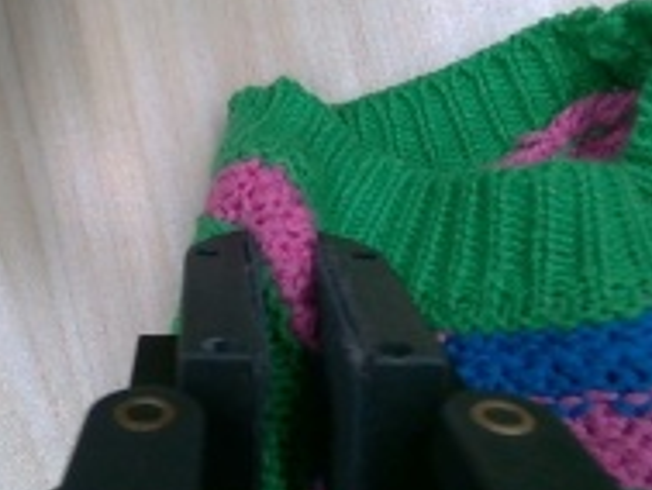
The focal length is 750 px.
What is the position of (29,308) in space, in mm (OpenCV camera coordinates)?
(-55, 12, 133)

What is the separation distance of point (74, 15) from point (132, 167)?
0.035 metres

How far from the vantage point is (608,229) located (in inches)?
3.77

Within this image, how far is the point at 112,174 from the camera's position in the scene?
0.456ft

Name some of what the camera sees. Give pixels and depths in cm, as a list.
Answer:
- knitted garment [581, 253]: 9.5 cm

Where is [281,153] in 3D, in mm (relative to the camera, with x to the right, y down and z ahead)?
(-7, -13, 108)

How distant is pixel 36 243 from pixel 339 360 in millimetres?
78

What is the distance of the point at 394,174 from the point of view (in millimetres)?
116

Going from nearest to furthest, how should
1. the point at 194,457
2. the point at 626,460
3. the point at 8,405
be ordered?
the point at 194,457 → the point at 626,460 → the point at 8,405

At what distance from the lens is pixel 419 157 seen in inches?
4.93

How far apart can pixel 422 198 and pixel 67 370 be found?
0.232ft

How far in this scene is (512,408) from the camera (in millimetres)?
72

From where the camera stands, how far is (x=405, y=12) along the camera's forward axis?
0.150m

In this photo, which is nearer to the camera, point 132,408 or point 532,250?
point 132,408

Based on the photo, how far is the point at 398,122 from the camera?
12.6cm

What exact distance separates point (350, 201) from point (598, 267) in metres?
0.035

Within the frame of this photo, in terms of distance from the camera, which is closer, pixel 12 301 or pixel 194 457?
pixel 194 457

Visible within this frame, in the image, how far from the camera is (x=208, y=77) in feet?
0.473
